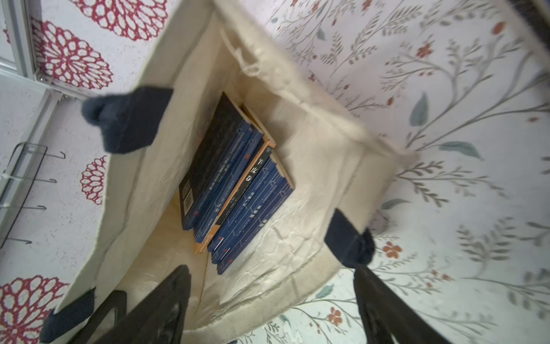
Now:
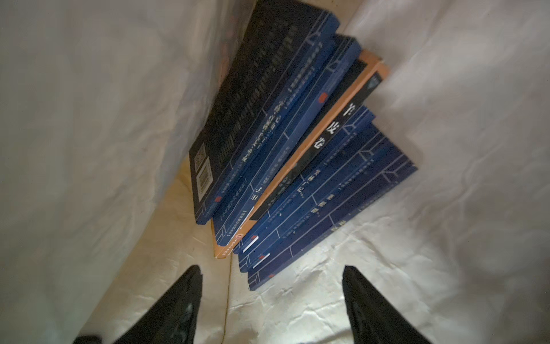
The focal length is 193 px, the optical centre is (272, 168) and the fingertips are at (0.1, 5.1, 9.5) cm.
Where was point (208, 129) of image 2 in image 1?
[192, 170]
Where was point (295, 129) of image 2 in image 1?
[236, 171]
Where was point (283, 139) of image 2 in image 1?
[230, 177]
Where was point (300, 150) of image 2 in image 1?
[239, 182]
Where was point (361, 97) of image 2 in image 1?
[264, 156]
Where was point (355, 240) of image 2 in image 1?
[271, 229]
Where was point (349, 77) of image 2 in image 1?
[259, 146]
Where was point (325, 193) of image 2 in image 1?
[256, 205]
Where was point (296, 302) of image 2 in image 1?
[241, 270]
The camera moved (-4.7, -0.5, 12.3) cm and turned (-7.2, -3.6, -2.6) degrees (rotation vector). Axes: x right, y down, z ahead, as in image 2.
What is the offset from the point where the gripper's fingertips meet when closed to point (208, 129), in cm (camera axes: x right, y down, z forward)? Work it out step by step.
Match in image 1: (192, 170)
Lens distortion: small, but non-square pixels can throw off triangulation
Depth by eye: about 19.6 cm
Right of the camera: about -6.6 cm
Down from the camera: about -3.7 cm
From the fingertips = (right, down, depth) - fingertips = (-6.6, -3.7, 19.6) - (0.1, 5.1, 9.5) = (-6.7, -8.8, 10.1) cm
Is that point where the fingertips would close? no
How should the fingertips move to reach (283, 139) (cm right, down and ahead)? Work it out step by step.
Match in image 1: (230, 177)
Lens distortion: small
Without the rotation = (230, 177) rotated by (7.2, 3.6, 2.6) degrees = (243, 151)
Shift in x = 243 - 283 = -40 px
Pixels from centre = 243 - 272 = -29 px
Depth = (focal length * move right - pixels from centre * move ahead) / shift = (193 * (-4.7) - (-29) * 12.3) / (-40) = (-907.1 - (-356.7)) / (-40) = -550.4 / (-40) = 13.8 cm
Right of the camera: about 0.8 cm
Down from the camera: about -1.9 cm
From the fingertips = (right, down, depth) - fingertips = (0.8, -1.9, 13.8) - (0.1, 5.1, 9.5) = (0.7, -7.0, 4.3) cm
Is that point where the fingertips would close? no
